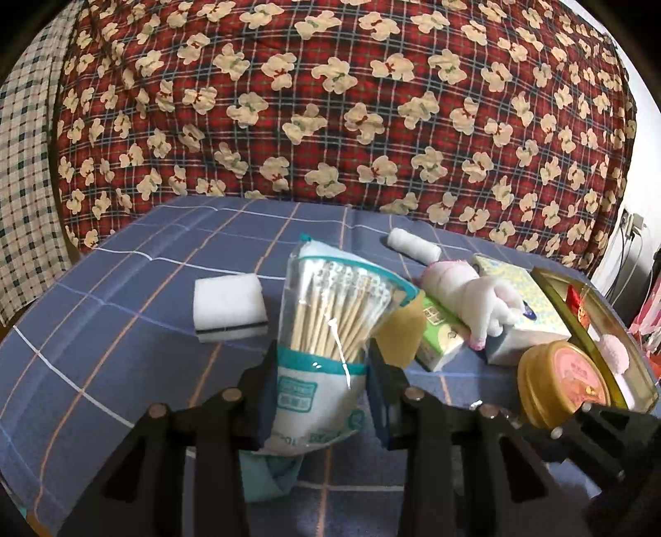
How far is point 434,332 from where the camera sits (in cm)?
18.2

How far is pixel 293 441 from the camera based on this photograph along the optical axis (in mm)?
91

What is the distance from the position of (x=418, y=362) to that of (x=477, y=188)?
43.2cm

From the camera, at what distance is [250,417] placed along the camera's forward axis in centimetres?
7.0

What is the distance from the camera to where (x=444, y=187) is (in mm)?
436

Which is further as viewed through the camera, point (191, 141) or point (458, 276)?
point (191, 141)

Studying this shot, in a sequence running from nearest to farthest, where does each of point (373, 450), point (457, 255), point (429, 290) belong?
point (373, 450), point (429, 290), point (457, 255)

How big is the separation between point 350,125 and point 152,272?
1.247ft

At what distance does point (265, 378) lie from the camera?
8.8cm

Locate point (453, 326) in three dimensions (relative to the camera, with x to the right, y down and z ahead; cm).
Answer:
(10.9, 3.7, 18.9)

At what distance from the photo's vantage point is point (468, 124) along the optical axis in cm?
34.8

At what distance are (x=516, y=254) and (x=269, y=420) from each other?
0.617 meters

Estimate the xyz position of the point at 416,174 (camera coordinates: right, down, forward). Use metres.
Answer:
(0.176, -0.205, 0.425)

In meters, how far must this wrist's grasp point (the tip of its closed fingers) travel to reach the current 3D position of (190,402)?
0.096

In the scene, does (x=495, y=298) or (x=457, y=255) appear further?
(x=457, y=255)

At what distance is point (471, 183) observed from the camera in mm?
424

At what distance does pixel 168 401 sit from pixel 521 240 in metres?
0.726

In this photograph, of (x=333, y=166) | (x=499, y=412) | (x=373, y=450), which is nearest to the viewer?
(x=499, y=412)

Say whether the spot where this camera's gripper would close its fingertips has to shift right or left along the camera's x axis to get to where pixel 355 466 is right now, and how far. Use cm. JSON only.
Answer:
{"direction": "right", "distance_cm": 1.9}

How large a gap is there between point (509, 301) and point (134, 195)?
733 mm

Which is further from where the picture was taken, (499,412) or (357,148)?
(357,148)

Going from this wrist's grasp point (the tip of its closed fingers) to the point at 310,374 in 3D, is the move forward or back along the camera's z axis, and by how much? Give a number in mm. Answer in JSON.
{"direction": "back", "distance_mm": 35}

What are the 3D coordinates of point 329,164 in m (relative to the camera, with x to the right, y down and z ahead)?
(0.010, -0.215, 0.425)

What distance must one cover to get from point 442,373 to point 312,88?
0.445 meters

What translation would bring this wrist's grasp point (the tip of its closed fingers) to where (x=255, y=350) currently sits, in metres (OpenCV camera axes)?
(-0.051, 0.016, 0.051)

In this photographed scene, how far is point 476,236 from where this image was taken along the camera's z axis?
50.1 cm

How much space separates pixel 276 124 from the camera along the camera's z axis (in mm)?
378
